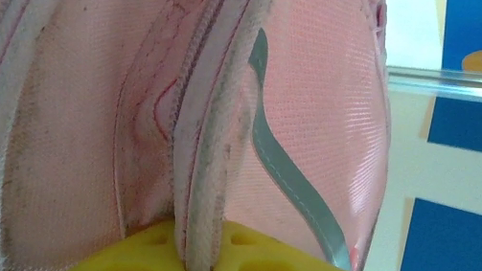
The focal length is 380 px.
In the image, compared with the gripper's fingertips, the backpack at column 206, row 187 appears higher.
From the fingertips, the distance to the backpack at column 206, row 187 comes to 2.8 cm.
